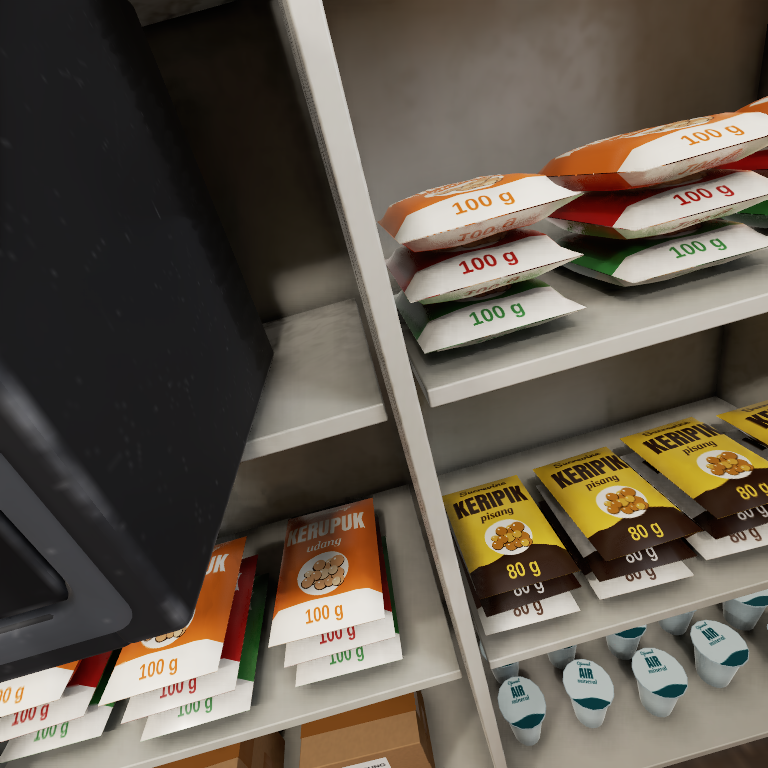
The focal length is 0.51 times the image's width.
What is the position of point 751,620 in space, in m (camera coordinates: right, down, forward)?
(0.627, 0.403, 0.697)

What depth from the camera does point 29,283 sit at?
13.3 centimetres

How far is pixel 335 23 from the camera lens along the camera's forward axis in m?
0.449

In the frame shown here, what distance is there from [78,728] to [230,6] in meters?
0.821

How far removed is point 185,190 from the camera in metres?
0.305

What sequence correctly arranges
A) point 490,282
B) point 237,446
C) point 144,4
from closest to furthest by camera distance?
point 237,446 < point 490,282 < point 144,4

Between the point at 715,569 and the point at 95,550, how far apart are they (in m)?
0.614

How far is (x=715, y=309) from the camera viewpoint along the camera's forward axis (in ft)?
0.972

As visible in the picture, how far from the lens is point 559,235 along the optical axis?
1.906 ft

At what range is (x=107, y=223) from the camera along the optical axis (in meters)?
0.188

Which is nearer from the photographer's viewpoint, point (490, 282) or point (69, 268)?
point (69, 268)

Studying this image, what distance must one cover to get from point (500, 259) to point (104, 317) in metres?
0.243

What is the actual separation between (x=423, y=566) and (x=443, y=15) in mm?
683

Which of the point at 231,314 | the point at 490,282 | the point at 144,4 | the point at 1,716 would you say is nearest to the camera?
the point at 490,282

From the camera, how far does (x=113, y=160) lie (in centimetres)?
21.0

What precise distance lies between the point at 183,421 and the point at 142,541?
2.69 inches

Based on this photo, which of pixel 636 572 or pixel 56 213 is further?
pixel 636 572

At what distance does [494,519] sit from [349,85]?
54.0 cm

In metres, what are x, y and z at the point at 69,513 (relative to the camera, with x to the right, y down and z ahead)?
(-0.103, 0.043, 0.134)

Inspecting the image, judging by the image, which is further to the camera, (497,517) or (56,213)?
(497,517)

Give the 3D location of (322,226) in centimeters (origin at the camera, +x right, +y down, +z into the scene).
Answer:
(-8.1, -20.7, 53.6)

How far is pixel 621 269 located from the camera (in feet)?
1.117

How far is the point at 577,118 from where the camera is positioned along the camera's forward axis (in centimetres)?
52.0
